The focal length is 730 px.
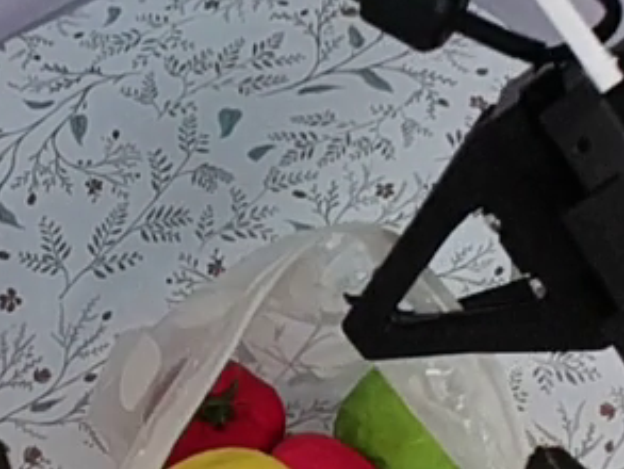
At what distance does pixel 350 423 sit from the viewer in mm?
380

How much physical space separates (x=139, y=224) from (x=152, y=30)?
204 millimetres

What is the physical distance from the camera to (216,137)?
549 mm

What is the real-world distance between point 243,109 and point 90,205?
145mm

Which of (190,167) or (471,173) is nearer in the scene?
(471,173)

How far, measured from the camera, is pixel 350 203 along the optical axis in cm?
52.6

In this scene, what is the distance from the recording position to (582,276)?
0.563 feet

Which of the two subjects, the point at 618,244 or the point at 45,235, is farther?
the point at 45,235

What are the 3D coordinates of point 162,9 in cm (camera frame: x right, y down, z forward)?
(-13.5, -20.2, 62.5)

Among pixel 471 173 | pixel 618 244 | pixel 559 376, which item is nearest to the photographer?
pixel 618 244

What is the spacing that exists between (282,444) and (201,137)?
0.274m

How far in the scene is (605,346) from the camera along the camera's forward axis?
0.585ft

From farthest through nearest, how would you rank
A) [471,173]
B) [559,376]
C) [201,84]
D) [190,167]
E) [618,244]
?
1. [201,84]
2. [190,167]
3. [559,376]
4. [471,173]
5. [618,244]

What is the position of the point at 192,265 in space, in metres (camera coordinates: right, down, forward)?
(-0.080, 0.021, 0.488)

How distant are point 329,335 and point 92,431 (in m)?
0.156

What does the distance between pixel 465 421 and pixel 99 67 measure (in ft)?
1.525

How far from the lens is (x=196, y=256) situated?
491mm

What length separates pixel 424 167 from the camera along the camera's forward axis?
55.0 cm

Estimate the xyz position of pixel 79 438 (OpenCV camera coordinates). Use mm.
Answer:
(-137, 126, 415)

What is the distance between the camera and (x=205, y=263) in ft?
1.604

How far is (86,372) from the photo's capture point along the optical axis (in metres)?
0.438

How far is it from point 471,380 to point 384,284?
0.046 m

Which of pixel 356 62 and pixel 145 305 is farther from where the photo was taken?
pixel 356 62
